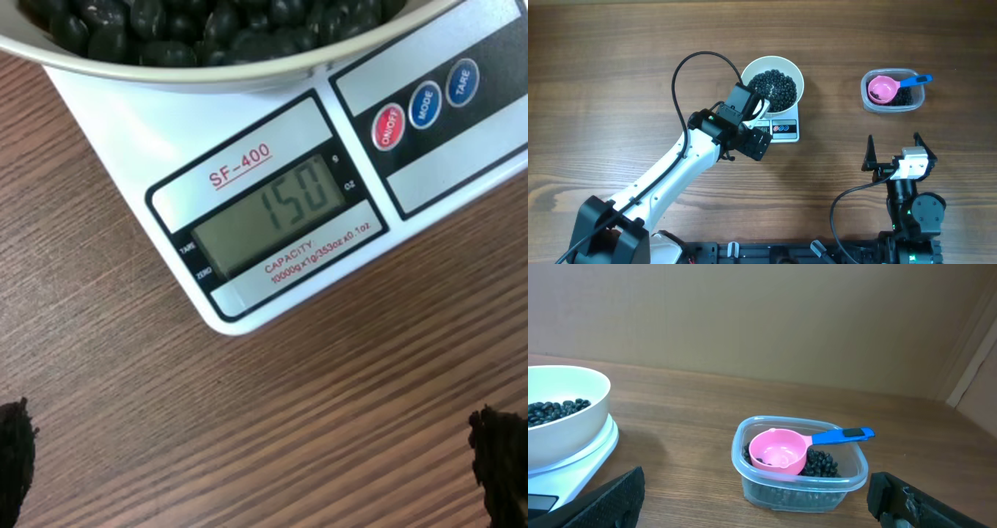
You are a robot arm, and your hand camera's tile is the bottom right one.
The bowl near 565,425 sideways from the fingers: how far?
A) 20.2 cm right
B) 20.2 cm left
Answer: B)
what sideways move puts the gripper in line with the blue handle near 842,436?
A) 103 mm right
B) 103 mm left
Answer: A)
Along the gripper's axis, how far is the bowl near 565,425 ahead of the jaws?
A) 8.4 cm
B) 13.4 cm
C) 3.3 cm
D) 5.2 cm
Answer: B)
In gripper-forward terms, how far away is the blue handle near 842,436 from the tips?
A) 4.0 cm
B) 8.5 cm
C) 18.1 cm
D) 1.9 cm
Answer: C)
